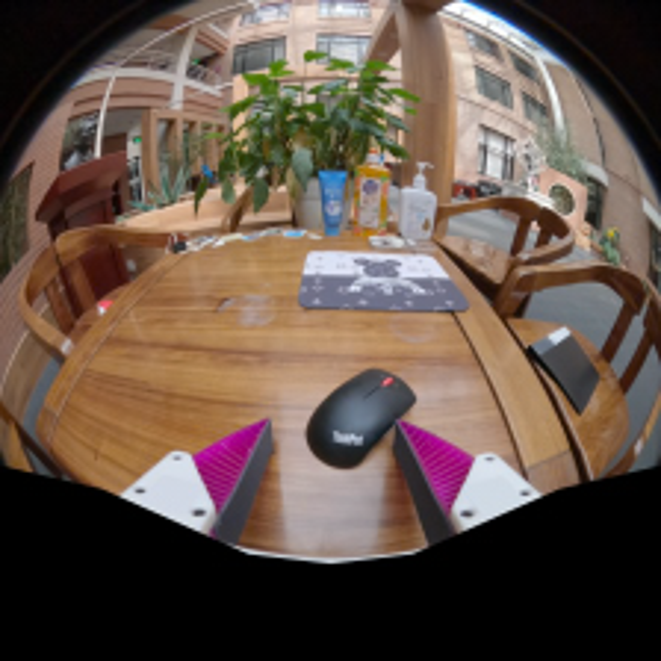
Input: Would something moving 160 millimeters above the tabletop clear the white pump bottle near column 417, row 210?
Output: Yes.
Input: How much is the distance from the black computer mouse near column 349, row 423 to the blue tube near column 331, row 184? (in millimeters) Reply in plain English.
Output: Roughly 532 millimeters in a straight line.
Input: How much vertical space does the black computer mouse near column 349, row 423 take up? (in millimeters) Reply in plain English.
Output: Its top is 28 millimeters up.
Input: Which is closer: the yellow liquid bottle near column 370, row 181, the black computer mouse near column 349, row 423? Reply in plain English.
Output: It's the black computer mouse.
